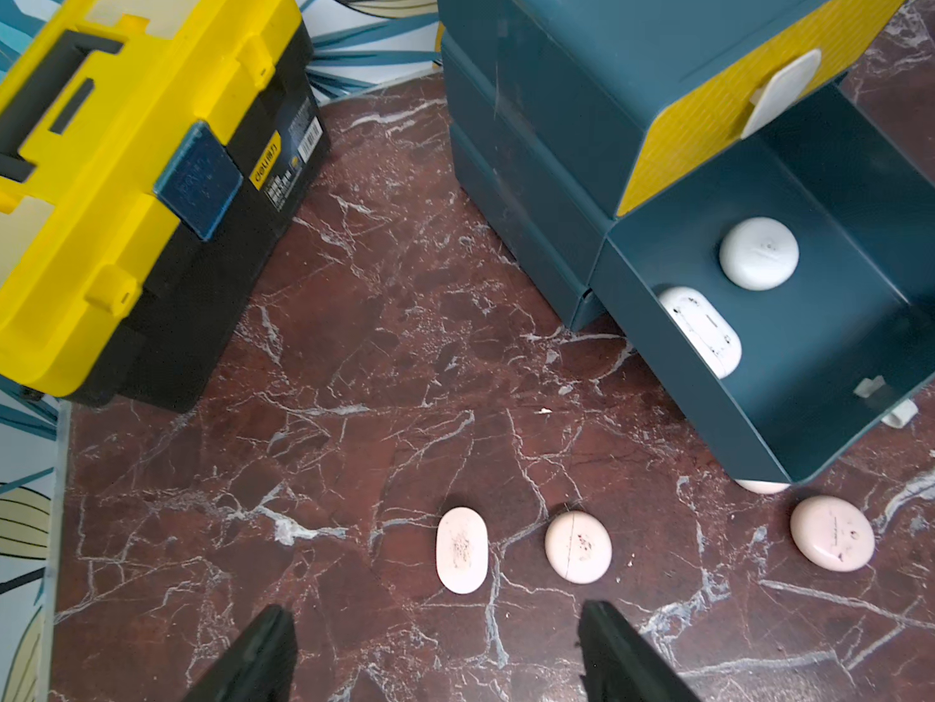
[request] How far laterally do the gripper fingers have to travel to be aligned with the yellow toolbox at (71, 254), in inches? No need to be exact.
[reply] 9 inches left to line up with the yellow toolbox at (71, 254).
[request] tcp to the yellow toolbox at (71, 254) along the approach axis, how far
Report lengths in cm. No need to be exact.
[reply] About 22 centimeters along the axis.
